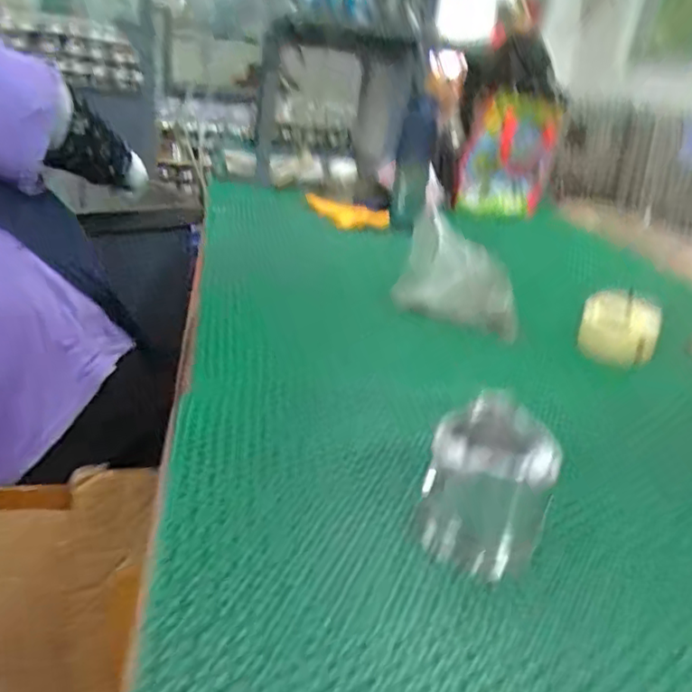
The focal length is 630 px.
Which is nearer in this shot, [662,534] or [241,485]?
[241,485]

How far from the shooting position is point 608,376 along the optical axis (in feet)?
3.055

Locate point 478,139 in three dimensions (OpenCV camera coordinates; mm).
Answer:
(295, -460, 1399)

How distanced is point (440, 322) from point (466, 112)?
1128mm

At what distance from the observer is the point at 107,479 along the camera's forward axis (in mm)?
703

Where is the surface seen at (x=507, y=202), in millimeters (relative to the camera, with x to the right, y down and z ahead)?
(396, -352, 1541)

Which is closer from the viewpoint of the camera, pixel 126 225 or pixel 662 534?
pixel 662 534

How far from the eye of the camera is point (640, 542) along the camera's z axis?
0.725m

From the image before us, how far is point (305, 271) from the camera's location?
1.305 meters

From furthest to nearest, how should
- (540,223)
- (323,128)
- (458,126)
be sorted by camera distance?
1. (323,128)
2. (458,126)
3. (540,223)

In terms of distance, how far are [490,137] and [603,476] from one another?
2.842 ft

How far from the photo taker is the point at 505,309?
0.846 metres

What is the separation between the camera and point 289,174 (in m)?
1.760

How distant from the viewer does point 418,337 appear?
848 millimetres

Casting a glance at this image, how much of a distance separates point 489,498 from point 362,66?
1.588 m

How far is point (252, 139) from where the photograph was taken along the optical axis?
2.313 metres

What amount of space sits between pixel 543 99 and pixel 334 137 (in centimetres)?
134.2

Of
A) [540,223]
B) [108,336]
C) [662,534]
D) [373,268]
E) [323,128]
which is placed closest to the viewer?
[662,534]

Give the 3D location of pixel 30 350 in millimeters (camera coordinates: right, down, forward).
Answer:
(-458, 6, 910)

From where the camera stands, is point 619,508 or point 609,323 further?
point 609,323

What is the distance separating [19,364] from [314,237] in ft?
2.038

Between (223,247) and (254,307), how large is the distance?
0.503 ft

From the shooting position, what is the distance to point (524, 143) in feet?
4.564
